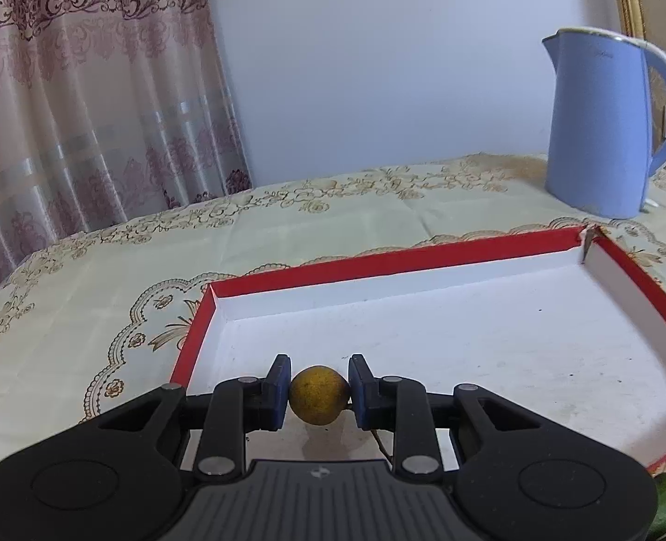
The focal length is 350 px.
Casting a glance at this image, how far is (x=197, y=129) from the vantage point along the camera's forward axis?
102.4 centimetres

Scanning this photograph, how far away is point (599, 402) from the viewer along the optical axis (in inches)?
5.79

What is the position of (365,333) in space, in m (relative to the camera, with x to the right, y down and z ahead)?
(0.021, 0.041, 0.225)

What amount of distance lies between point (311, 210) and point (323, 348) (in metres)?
0.234

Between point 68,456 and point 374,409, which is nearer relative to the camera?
point 68,456

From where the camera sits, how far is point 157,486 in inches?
1.89

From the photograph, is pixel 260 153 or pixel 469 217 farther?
pixel 260 153

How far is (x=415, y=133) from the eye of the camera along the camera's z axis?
1011 mm

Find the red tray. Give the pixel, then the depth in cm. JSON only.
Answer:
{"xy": [424, 261], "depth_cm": 24.7}

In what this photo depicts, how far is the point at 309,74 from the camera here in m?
0.984

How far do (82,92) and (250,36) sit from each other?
589 mm

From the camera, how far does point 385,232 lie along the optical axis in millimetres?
348

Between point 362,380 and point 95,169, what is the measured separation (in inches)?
35.56

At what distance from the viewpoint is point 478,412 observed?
0.077 metres

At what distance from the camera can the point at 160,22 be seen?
2.536ft

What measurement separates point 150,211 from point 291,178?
0.522m

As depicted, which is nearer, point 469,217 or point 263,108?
point 469,217

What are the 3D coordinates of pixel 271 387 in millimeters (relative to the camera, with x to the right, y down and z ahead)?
(-19, 36, 103)
